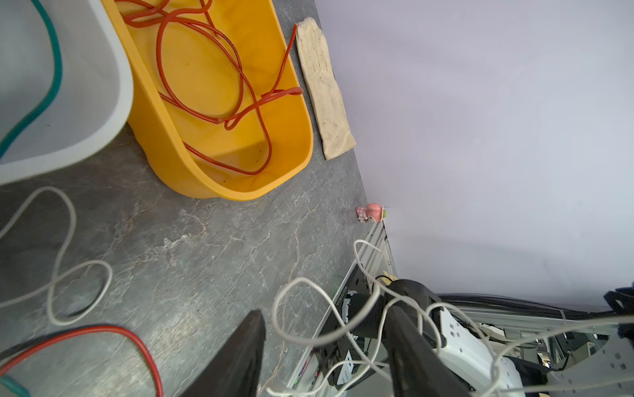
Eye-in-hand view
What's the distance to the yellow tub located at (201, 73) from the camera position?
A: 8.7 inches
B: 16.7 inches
A: 8.7 inches
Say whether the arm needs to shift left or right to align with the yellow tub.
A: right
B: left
B: left
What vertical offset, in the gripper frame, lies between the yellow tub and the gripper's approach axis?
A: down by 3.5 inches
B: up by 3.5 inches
B: up by 3.5 inches
